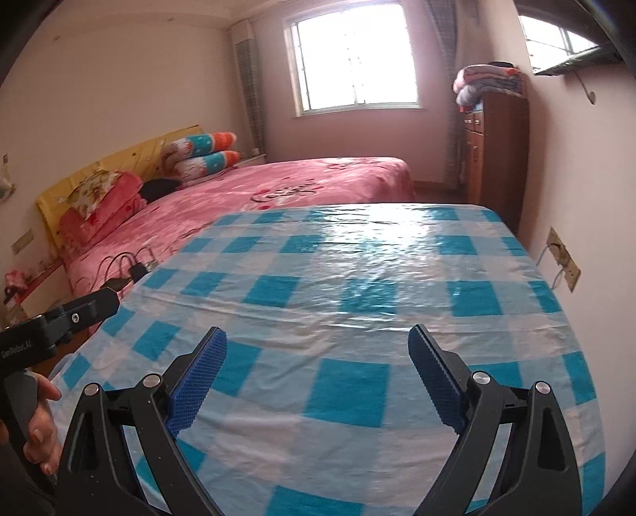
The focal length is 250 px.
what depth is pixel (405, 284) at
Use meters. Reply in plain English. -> From the viewpoint of this photo, pixel (405, 284) is 0.256 m away.
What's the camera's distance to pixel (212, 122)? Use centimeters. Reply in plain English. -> Seen from the camera, pixel (212, 122) lies at a depth of 234.0 cm.
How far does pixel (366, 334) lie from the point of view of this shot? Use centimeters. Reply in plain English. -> Looking through the camera, pixel (366, 334) is about 20.8 cm away.
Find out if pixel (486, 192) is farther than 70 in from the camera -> No
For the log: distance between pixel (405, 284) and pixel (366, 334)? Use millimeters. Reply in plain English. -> Measured point to point, pixel (405, 284) and pixel (366, 334) are 81 mm apart.
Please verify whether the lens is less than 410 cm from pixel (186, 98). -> Yes
